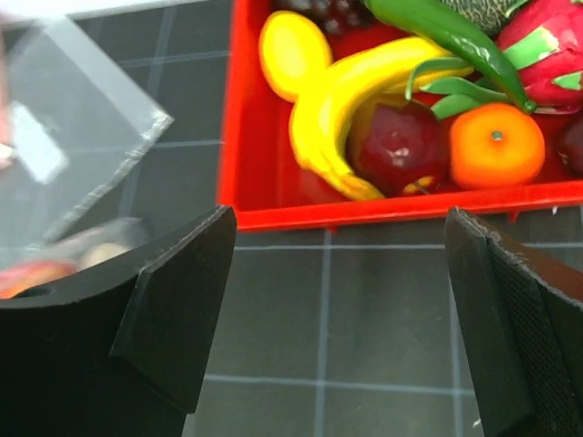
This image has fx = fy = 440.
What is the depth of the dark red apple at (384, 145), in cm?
33.6
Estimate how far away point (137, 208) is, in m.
0.43
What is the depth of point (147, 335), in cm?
8.5
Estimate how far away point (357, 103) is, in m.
0.36
